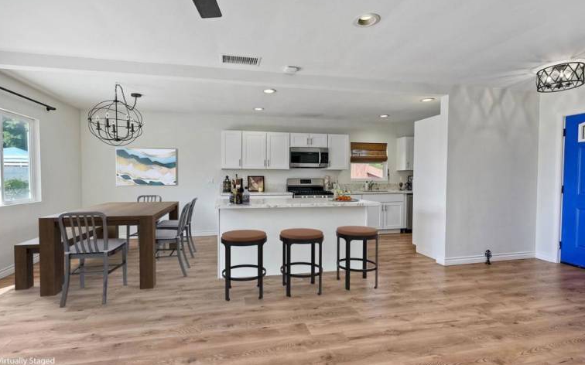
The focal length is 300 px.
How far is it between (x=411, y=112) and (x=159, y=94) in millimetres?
4308

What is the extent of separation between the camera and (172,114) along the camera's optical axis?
5668mm

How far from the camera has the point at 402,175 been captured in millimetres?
6848

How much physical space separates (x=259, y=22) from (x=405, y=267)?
11.0ft

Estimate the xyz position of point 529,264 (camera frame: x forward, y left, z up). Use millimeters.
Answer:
(4084, -3179, -1106)

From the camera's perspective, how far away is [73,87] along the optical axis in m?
4.01

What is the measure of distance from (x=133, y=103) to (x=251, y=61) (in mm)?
2823

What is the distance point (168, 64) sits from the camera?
3.19m

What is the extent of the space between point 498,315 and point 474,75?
8.58 ft

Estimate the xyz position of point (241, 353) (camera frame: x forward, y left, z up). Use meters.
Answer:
(2.05, 0.35, -1.17)

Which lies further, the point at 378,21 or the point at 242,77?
the point at 242,77

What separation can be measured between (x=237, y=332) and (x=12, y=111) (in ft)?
12.6

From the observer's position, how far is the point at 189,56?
9.85 ft

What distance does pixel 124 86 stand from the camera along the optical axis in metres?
3.97

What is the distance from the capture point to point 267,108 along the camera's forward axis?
5.33m

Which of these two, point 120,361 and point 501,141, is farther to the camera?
point 501,141

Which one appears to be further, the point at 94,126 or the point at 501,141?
the point at 94,126

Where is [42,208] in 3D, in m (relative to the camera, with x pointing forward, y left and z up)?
(4.26, 3.57, -0.37)

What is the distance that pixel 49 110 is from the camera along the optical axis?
4380 mm

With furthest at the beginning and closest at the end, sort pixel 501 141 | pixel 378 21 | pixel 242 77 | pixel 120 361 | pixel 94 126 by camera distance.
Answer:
pixel 94 126, pixel 501 141, pixel 242 77, pixel 378 21, pixel 120 361

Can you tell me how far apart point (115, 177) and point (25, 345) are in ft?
12.8

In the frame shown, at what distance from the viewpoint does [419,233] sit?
4648 mm

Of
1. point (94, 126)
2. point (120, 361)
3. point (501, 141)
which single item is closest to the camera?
point (120, 361)
